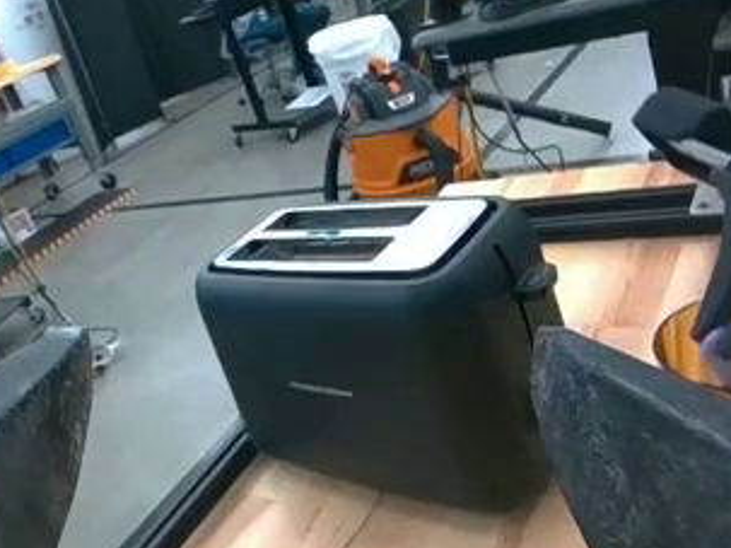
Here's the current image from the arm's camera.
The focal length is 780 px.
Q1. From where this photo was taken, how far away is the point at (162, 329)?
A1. Somewhere near 290.7 centimeters.

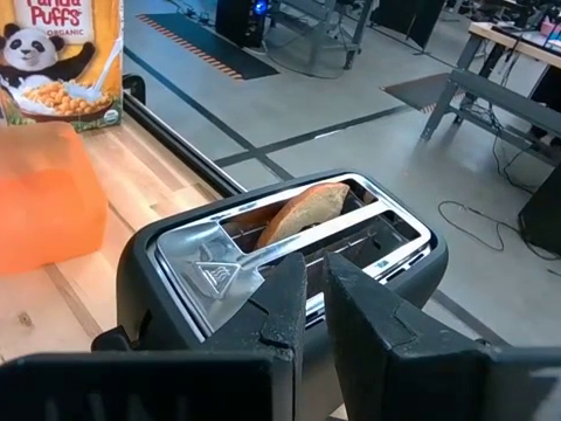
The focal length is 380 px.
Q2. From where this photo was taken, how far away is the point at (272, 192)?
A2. Somewhere near 30.2 centimeters.

